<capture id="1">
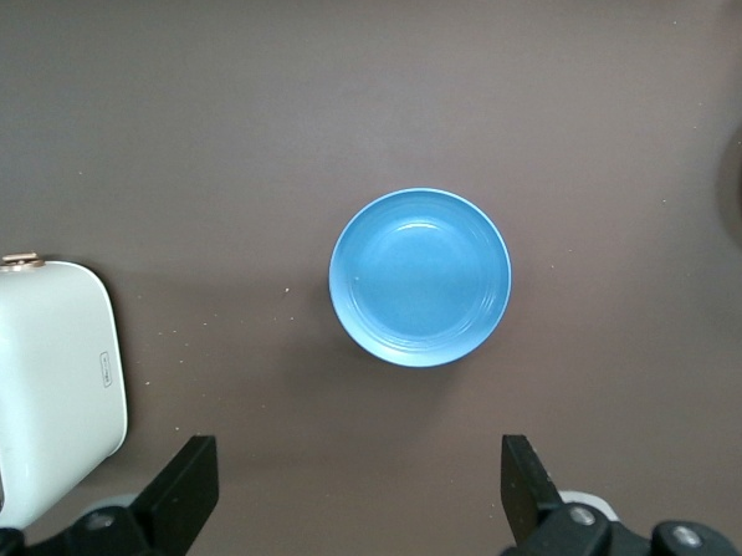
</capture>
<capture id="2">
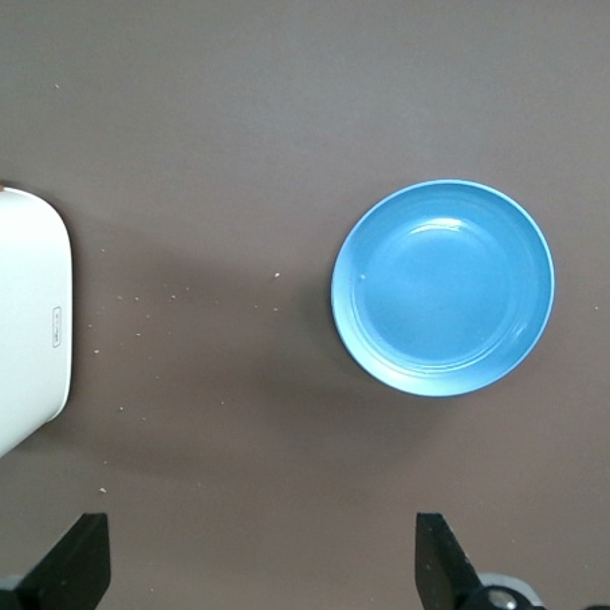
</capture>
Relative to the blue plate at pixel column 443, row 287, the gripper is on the left.
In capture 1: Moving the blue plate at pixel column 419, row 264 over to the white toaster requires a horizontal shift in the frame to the left.
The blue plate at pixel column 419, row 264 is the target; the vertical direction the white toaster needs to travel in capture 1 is up.
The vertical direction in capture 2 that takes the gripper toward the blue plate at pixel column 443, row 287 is up.
